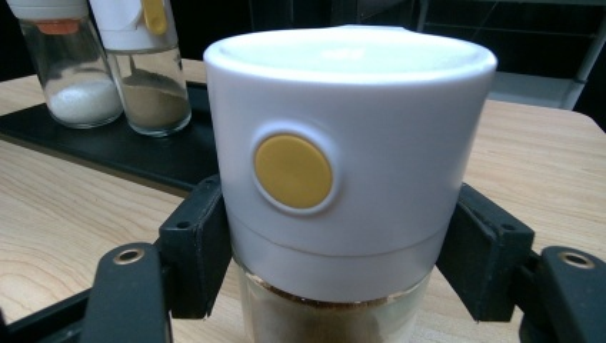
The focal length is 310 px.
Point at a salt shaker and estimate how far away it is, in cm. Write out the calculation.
Position in the image: (135, 22)
Edge pixels: (113, 71), (178, 55)
Span in the image = √((178 − 113)² + (71 − 55)²) = 67 px
Physical span ≈ 5.6 cm
Depth = focal length × physical span / span in the image = 310 × 5.6 / 67 = 25.9 cm
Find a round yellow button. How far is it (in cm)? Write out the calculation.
Position in the image: (293, 172)
Edge pixels: (263, 142), (322, 200)
Span in the image = √((322 − 263)² + (200 − 142)²) = 83 px
Physical span ≈ 1.2 cm
Depth = focal length × physical span / span in the image = 310 × 1.2 / 83 = 4.5 cm
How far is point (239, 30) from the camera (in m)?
1.380
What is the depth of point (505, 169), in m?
0.273
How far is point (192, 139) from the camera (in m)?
0.294
